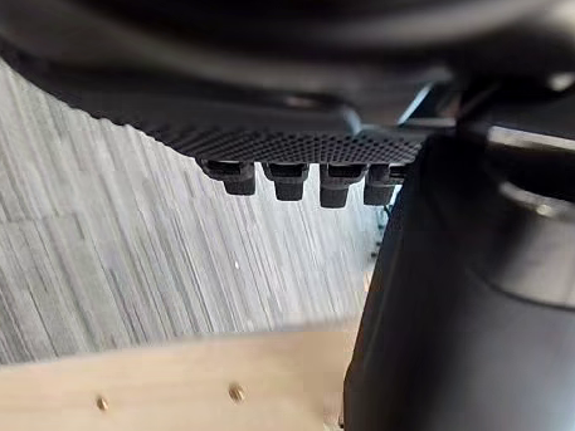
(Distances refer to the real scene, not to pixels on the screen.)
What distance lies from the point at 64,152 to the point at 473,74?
1092 millimetres

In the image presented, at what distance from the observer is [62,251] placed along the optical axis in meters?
0.91

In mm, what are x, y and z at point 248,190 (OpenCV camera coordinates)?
(-13, -8, 133)

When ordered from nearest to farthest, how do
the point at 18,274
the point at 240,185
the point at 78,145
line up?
the point at 240,185 < the point at 18,274 < the point at 78,145

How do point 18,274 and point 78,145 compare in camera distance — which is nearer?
point 18,274

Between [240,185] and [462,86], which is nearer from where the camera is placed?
[462,86]

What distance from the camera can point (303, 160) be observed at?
0.290 ft

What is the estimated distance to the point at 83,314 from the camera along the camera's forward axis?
912 millimetres

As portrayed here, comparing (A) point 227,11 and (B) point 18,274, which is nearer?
(A) point 227,11

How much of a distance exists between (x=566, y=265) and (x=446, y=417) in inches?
0.95

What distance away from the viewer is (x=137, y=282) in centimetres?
106.4

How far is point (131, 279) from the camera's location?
3.442ft

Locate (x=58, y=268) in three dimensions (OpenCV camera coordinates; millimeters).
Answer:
(-516, 123, 891)

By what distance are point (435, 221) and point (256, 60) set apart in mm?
29

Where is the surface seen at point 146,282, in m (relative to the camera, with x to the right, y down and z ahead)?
(-0.396, 0.191, 1.086)

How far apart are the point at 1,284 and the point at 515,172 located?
38.08 inches

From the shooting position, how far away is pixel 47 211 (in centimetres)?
90.4

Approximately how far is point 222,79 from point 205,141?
0.110ft

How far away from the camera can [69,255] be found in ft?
3.02

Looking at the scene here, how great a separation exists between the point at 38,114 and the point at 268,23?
1.08 m

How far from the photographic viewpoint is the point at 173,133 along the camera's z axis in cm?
7.6

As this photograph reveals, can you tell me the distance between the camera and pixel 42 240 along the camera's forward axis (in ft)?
2.87

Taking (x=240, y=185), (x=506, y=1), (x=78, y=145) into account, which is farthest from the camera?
(x=78, y=145)
